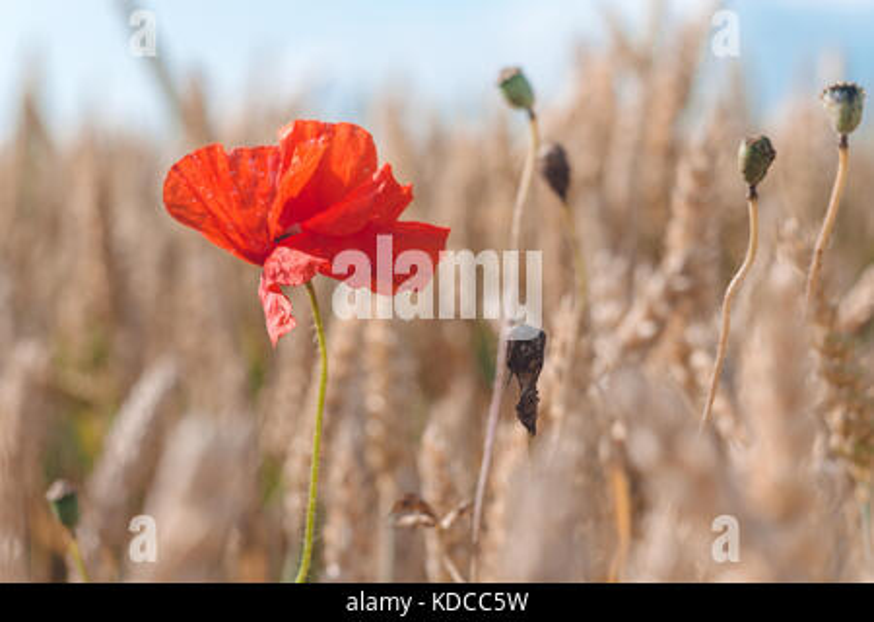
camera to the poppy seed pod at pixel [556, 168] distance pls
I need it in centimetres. 37.1 centimetres.
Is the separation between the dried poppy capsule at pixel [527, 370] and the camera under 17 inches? Yes.
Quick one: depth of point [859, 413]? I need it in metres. 0.368 metres.
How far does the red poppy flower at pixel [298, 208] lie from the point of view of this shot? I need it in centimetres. 31.2 centimetres.
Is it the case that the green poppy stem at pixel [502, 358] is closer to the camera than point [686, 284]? Yes.
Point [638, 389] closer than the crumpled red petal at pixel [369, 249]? Yes.
